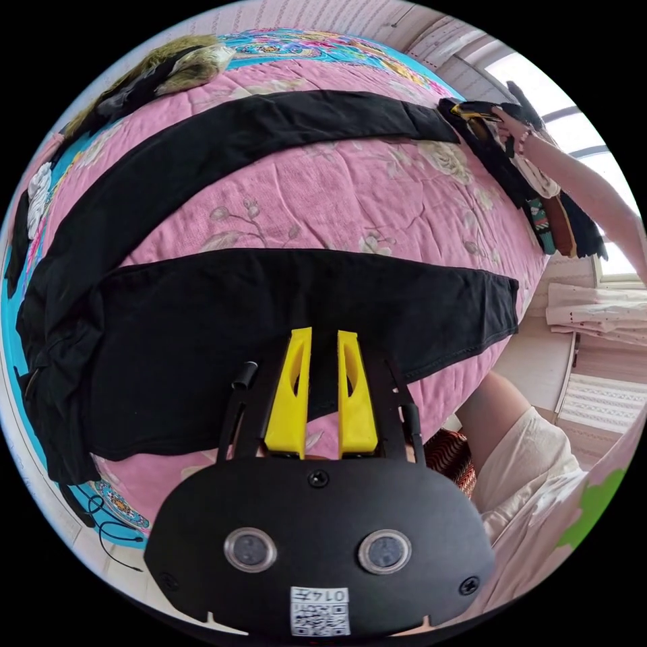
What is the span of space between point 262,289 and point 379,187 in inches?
7.38

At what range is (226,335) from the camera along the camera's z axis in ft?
0.47

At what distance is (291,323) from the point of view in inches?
6.21

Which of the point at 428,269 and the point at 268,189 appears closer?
the point at 268,189

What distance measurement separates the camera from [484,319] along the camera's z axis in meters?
0.22

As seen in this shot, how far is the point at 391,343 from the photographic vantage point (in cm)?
18.4

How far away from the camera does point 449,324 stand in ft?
0.67

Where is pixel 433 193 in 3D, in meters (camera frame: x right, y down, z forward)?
(0.164, -0.208, 0.216)

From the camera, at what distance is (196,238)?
13.5cm

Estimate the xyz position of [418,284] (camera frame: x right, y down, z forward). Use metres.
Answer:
(0.102, -0.050, 0.188)

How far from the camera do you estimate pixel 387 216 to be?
0.19m

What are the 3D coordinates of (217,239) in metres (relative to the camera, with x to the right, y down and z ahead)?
(-0.095, -0.080, 0.140)

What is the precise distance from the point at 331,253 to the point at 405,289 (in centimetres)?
8.4

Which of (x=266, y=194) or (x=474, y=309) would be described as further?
(x=474, y=309)

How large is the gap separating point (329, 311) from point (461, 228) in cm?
26.3

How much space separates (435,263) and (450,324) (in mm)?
78

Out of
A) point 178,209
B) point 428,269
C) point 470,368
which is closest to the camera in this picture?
point 178,209

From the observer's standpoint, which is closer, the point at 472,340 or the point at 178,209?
the point at 178,209

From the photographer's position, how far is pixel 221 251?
136 mm

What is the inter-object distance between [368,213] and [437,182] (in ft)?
0.61

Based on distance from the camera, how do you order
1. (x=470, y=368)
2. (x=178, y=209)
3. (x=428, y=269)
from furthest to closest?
(x=470, y=368), (x=428, y=269), (x=178, y=209)

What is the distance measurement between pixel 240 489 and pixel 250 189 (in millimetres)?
217

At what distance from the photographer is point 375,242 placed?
0.18 m
